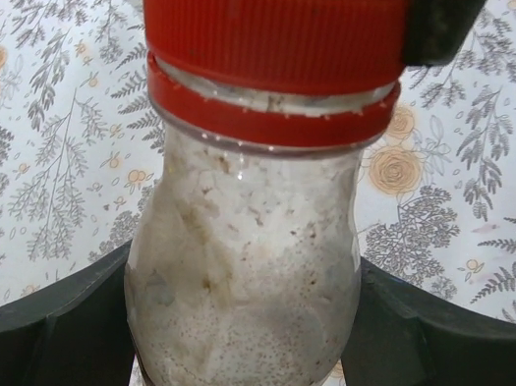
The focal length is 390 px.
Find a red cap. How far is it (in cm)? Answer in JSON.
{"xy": [300, 27], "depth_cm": 5.0}
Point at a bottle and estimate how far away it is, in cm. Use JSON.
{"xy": [275, 67], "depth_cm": 5.3}
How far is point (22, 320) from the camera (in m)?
0.072
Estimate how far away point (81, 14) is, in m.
0.393
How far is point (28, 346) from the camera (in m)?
0.065
